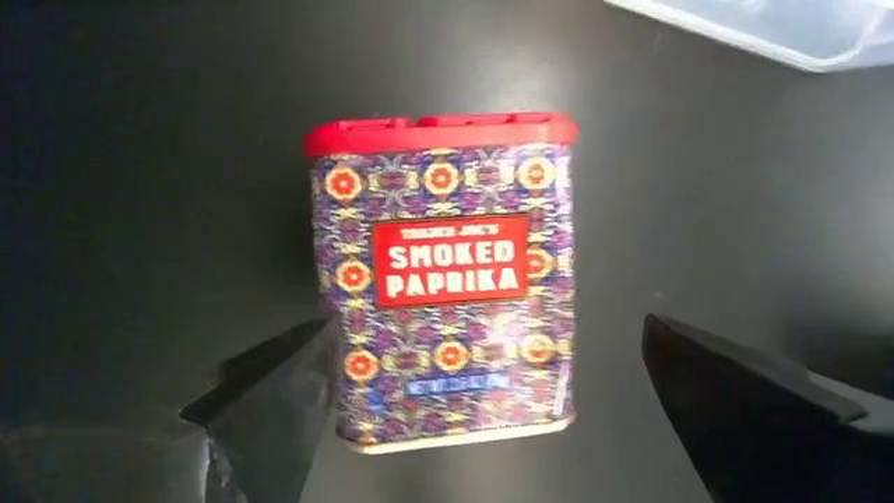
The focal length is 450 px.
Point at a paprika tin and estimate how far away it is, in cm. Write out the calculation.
Position in the image: (444, 229)
Edge pixels: (439, 117), (457, 443)
Apparent size = √((457 − 439)² + (443 − 117)²) = 326 px
True size ≈ 7.6 cm
Distance = focal length × true size ÷ apparent size = 450 × 7.6 ÷ 326 = 10.5 cm
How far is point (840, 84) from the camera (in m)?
0.164
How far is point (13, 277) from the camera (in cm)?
13.7
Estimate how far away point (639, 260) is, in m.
0.165
